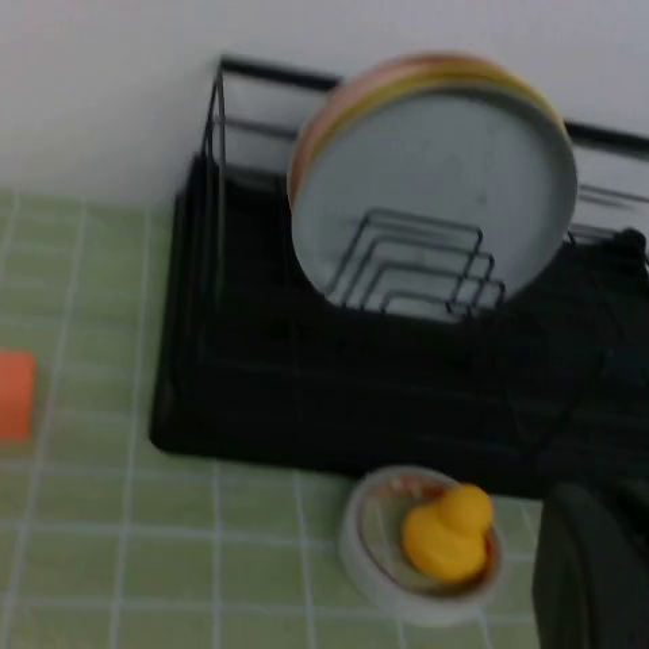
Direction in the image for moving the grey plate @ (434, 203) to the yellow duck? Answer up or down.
down
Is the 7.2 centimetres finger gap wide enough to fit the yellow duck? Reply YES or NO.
YES
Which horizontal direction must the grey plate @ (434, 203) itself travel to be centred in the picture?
left
